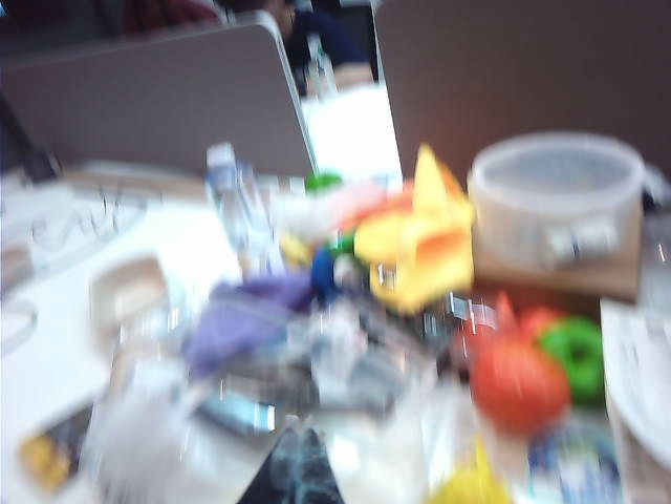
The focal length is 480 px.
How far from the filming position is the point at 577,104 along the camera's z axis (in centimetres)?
59.7

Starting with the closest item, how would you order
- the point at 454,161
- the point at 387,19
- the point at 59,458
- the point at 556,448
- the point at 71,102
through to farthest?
the point at 556,448
the point at 59,458
the point at 387,19
the point at 454,161
the point at 71,102

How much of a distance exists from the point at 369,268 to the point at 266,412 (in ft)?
0.65

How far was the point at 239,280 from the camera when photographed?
2.060 feet

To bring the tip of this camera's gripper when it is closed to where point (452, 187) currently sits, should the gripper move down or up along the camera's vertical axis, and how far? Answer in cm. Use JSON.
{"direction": "up", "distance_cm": 11.3}

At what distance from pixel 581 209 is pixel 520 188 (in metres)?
0.10

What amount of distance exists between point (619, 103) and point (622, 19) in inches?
3.74

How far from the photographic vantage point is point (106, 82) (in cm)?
115.3

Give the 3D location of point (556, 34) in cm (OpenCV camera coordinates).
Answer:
(25.3, -25.4, 56.4)

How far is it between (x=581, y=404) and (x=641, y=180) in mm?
206

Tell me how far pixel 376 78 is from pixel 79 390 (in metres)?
1.38

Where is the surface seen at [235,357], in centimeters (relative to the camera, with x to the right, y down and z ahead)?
(-13.0, 13.1, 58.6)

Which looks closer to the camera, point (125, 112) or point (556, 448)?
point (556, 448)

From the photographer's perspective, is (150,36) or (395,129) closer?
(395,129)

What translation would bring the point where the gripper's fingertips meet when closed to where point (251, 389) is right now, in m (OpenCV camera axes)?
(-0.086, 0.108, 0.404)

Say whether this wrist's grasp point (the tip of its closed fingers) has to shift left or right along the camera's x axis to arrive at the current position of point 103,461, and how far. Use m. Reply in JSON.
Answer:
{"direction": "left", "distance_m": 0.182}

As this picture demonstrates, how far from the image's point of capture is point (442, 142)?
2.408 feet

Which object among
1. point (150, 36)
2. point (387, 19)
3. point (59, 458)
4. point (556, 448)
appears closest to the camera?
point (556, 448)

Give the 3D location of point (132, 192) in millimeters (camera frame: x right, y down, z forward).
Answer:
(-529, -146, 1211)

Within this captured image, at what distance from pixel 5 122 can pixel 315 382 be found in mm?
1794

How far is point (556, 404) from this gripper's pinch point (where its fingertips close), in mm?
319

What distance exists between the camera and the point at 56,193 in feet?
4.40

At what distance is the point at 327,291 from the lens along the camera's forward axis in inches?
24.05

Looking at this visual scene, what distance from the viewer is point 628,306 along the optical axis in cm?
43.6

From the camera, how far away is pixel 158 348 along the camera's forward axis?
56.3 cm

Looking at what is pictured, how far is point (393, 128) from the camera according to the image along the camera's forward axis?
2.533 feet

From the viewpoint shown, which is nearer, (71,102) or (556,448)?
(556,448)
